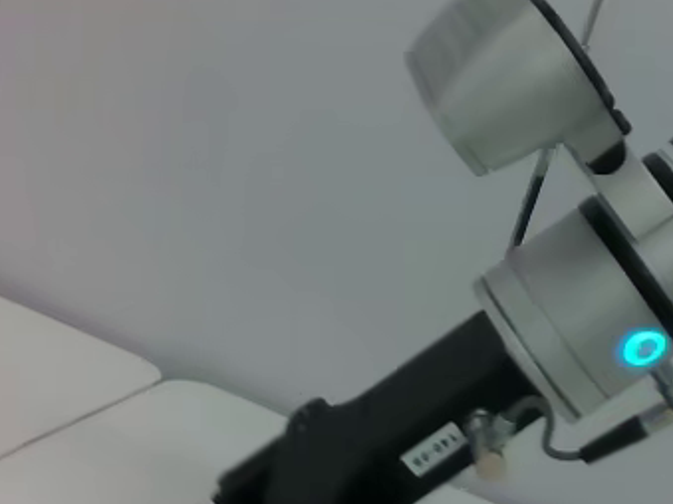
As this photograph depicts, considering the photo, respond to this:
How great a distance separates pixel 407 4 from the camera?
742 mm

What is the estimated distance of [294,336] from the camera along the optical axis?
2.631 feet

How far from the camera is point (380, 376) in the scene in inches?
30.87

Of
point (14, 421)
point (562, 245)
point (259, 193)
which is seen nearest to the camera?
point (562, 245)

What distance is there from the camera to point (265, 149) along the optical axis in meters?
0.790

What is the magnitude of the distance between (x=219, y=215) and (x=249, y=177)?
3.4 cm

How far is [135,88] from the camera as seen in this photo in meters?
0.815

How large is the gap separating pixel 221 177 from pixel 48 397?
183mm

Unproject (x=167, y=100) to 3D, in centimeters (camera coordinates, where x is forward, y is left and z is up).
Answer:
(80.9, 11.0, 9.9)

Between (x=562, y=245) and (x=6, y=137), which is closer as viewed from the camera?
(x=562, y=245)

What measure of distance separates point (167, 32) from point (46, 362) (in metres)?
0.226

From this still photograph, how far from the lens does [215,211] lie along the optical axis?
0.809 m

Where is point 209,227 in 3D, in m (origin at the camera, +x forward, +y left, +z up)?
(0.812, 0.084, 0.016)

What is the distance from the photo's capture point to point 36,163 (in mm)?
852

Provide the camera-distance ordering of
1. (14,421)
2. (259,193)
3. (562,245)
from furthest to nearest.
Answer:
(259,193) → (14,421) → (562,245)

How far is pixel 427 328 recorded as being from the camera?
2.522 ft

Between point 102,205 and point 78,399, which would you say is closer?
point 78,399

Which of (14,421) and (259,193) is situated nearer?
(14,421)

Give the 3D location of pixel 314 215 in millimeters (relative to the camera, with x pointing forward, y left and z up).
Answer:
(785, 14, 24)

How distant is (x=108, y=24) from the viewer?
81.5cm

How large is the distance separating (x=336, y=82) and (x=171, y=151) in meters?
0.126

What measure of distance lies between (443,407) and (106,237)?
44.6 centimetres
